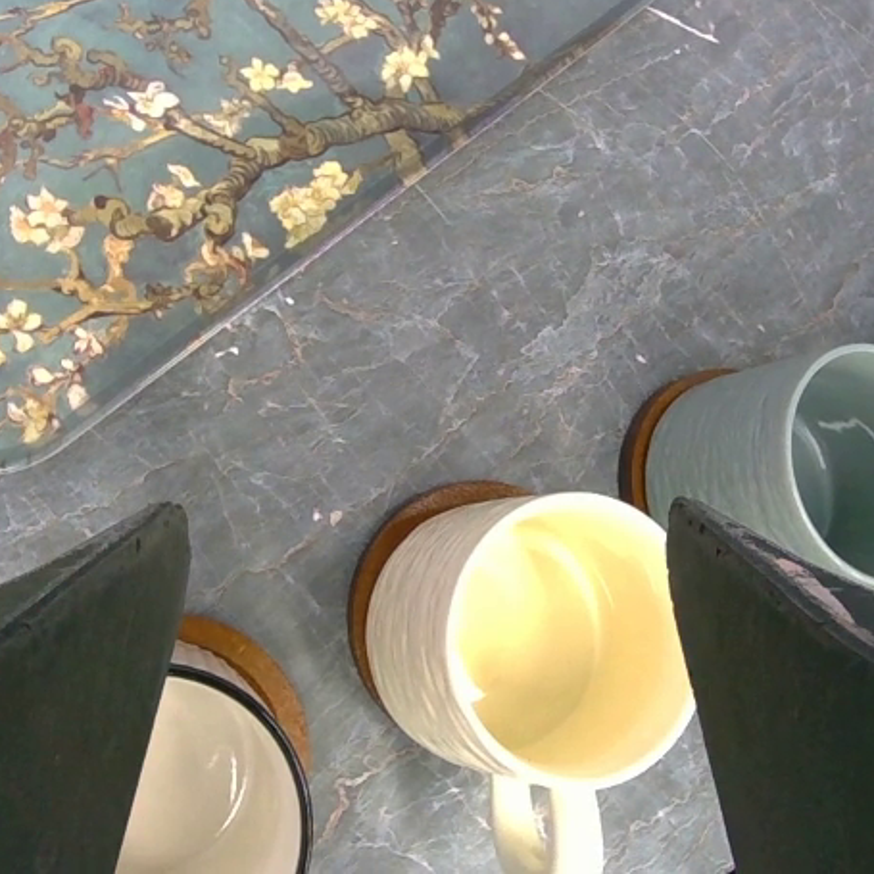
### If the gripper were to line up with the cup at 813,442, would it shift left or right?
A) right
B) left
A

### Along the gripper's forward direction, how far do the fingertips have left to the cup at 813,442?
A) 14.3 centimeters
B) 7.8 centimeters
A

